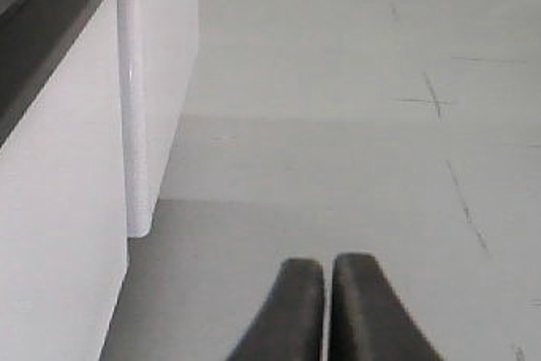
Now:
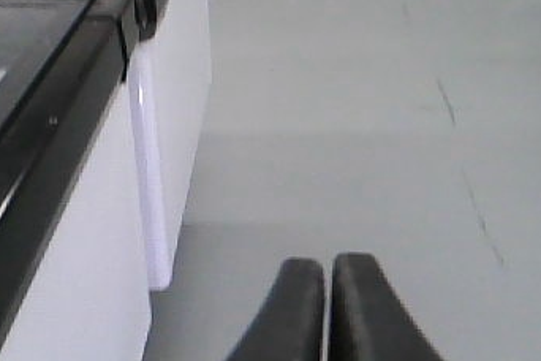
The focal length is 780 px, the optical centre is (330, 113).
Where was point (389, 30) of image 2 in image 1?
[377, 25]
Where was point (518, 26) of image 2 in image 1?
[505, 26]
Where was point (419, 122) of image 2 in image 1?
[405, 110]
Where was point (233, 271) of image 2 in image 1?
[211, 240]
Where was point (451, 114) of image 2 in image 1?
[437, 104]
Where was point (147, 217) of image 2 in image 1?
[128, 151]
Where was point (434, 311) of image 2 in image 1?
[415, 285]
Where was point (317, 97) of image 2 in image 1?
[302, 82]
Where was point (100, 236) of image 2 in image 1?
[79, 140]
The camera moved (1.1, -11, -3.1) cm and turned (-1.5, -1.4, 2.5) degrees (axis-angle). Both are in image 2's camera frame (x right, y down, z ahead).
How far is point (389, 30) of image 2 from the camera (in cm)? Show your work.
In image 1: (377, 25)
Lens distortion: small
Corrected for the turn = (377, 25) rotated by (1.5, 1.4, -2.5) degrees = (392, 2)
Parallax in y = 2 - 30 = -28 px
Pixels from centre = 2 - 113 = -111 px
Depth = (focal length × move down - pixels from centre × move ahead) / parallax = (780 × (-11) - (-111) × (-3.1)) / (-28) = (-8580 - 344.1) / (-28) = -8924.1 / (-28) = 318.7 cm
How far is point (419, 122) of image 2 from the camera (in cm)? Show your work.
In image 1: (405, 110)
Lens distortion: small
Corrected for the turn = (405, 110) rotated by (1.5, 1.4, -2.5) degrees = (424, 86)
Parallax in y = 86 - 122 = -36 px
Pixels from centre = 86 - 113 = -27 px
Depth = (focal length × move down - pixels from centre × move ahead) / parallax = (780 × (-11) - (-27) × (-3.1)) / (-36) = (-8580 - 83.7) / (-36) = -8663.7 / (-36) = 240.7 cm
